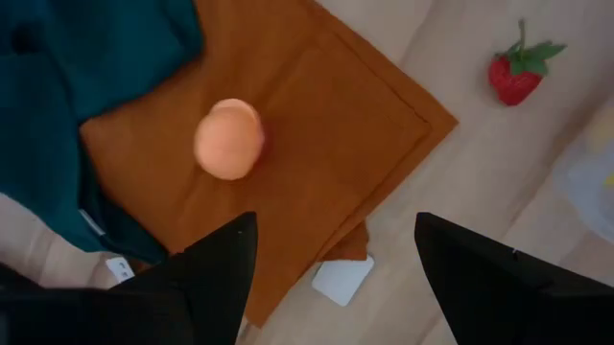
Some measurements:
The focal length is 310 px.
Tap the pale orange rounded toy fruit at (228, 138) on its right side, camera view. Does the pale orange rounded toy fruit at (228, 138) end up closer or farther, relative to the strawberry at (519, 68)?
farther
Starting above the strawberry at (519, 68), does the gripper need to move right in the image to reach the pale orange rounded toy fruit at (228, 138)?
no
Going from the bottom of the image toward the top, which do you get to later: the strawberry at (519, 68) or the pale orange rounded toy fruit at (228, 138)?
the strawberry
